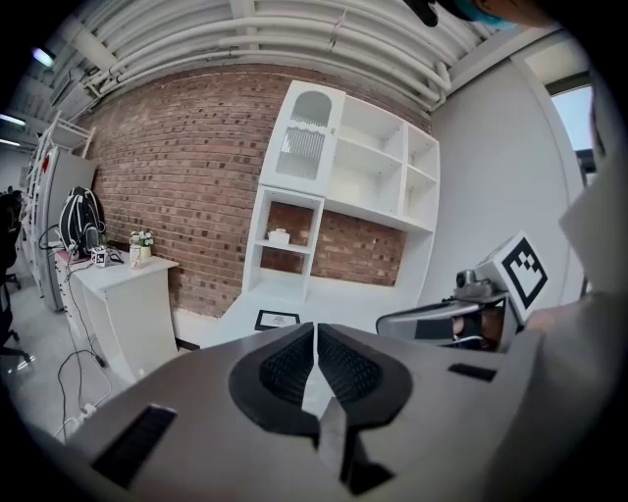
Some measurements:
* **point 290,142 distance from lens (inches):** 24
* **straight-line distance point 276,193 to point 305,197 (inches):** 6
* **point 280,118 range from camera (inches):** 22
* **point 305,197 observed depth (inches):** 25
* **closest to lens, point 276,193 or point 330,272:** point 276,193
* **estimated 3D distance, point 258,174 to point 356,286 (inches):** 40
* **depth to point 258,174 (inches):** 35
